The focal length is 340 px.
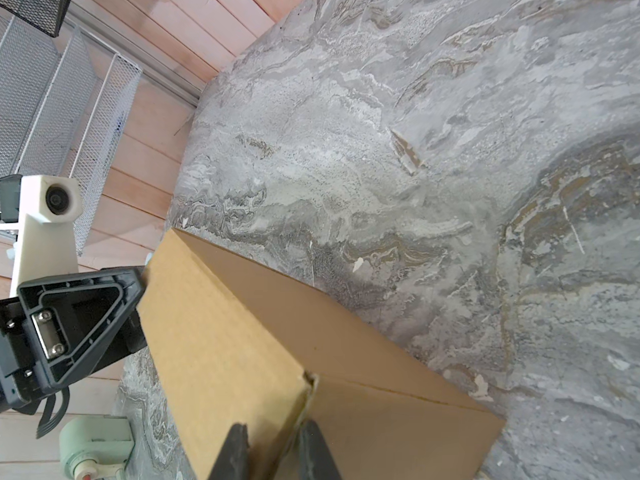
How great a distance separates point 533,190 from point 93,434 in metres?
0.565

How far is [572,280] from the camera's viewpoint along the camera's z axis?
7.58 inches

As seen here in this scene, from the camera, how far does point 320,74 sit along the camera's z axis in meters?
0.416

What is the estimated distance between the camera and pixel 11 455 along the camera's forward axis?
0.516m

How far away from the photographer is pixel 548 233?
0.677 feet

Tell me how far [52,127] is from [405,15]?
0.564m

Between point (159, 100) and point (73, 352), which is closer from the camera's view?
point (73, 352)

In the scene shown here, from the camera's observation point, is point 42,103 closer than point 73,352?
No

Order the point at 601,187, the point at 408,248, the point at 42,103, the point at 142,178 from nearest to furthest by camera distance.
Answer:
the point at 601,187, the point at 408,248, the point at 42,103, the point at 142,178

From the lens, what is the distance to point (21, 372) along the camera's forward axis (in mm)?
184

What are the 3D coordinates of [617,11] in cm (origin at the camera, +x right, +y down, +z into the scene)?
(16.6, -12.0, 22.0)

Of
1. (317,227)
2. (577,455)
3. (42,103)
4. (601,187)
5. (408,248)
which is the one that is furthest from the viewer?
(42,103)

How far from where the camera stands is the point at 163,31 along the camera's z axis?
627 millimetres

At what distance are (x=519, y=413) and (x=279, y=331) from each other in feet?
0.486

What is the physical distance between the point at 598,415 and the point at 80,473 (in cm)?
53.2

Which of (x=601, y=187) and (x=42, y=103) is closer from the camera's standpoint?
(x=601, y=187)

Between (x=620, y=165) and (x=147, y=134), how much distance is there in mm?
717

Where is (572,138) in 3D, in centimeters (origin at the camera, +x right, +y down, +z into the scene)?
(14.0, -5.3, 21.4)

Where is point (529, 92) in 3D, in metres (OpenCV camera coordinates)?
(0.131, -0.087, 0.239)

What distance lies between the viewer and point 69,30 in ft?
1.825

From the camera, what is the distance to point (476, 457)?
0.182 m

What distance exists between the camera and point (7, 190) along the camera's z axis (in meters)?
0.221

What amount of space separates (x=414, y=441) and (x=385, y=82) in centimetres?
29.1
